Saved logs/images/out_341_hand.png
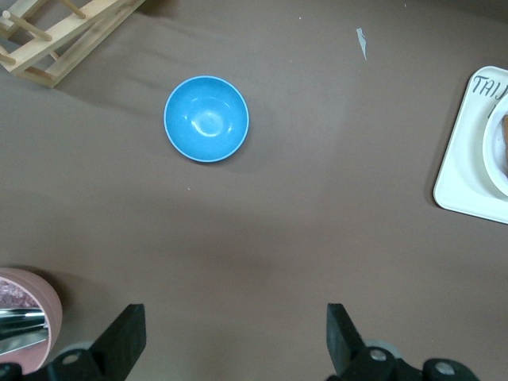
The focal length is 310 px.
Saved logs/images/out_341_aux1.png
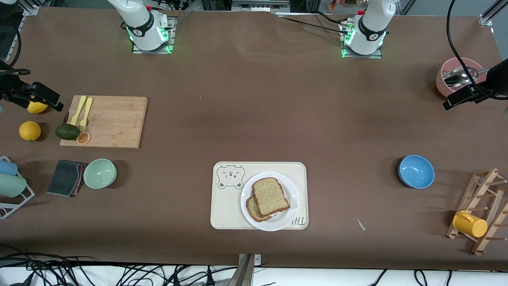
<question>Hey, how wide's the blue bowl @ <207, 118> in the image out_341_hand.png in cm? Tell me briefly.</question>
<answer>About 13.6cm, judging by the image.</answer>
